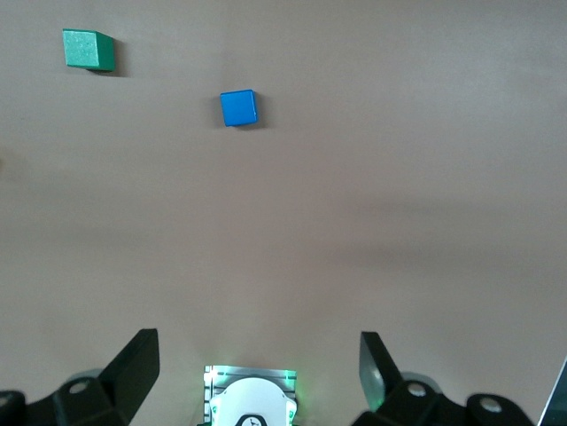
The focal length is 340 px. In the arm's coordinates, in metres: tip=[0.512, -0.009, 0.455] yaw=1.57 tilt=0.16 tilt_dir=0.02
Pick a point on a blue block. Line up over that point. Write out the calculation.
Blue block: pixel (239, 104)
Going straight down, the gripper lands at: (275, 176)
Offset right in the image ~ -0.052 m
Offset up in the image ~ 0.122 m
Image right, in the arm's axes = (cos(yaw), sin(yaw)) = (cos(1.57), sin(1.57)) = (0.001, 1.000)
Image up, in the arm's axes = (-sin(yaw), cos(yaw)) = (-1.000, 0.001)
Move = offset right * image right + offset up * image up = -0.052 * (0.001, 1.000) + 0.122 * (-1.000, 0.001) = (-0.122, -0.052) m
New position = tip + move = (0.512, -0.009) + (-0.122, -0.052) = (0.390, -0.061) m
Length of the move = sqrt((-0.122)**2 + (-0.052)**2) = 0.133 m
Already lined up (within 0.02 m)? 0.133 >= 0.02, so no
